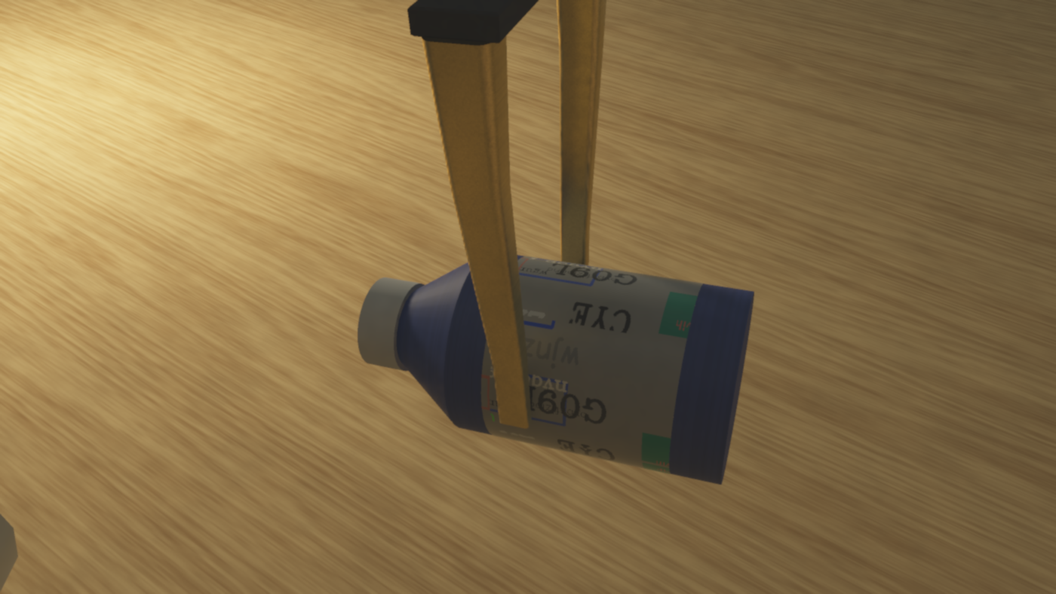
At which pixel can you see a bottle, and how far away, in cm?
(584,359), 24.1 cm

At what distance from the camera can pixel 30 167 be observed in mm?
1018

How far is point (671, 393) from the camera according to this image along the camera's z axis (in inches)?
9.23

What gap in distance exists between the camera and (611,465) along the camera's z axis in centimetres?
67.5

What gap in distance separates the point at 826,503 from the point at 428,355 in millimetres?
489

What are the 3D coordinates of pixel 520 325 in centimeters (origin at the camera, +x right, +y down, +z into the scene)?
(-0.2, 0.7, 22.2)

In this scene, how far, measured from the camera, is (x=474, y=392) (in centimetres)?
25.4

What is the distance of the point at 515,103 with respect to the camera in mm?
1207

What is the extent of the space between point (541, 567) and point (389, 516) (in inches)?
4.65

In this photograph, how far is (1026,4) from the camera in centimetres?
164.5

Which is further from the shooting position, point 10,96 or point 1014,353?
point 10,96

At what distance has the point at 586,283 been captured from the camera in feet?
0.832

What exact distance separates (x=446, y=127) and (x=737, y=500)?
54.0cm

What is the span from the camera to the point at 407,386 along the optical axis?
740mm

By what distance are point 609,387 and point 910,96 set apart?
121.5cm

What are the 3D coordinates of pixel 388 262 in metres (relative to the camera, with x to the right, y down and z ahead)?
(-0.145, -0.036, 0.886)

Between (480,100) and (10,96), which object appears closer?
(480,100)

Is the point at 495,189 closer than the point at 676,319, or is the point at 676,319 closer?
the point at 495,189
